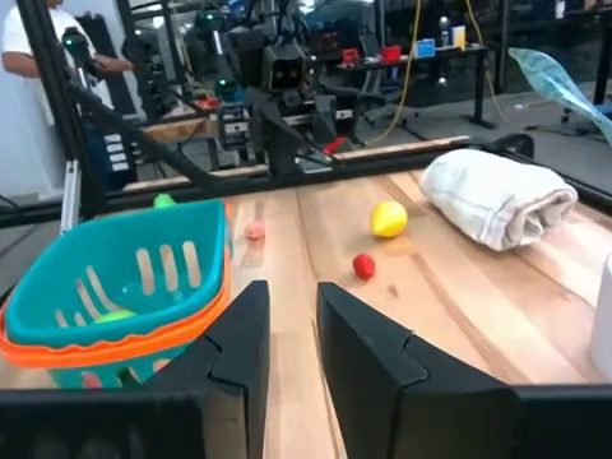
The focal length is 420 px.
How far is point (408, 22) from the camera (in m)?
4.350
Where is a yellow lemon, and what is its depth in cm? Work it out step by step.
Location: (388, 218)
Edge pixels: (371, 219), (407, 219)
Apparent size = 407 - 371 = 36 px
Actual size: about 4.3 cm
Distance from the camera = focal length * actual size / apparent size = 420 * 4.3 / 36 = 50.2 cm
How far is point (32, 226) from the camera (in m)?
0.823
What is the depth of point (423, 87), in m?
4.727
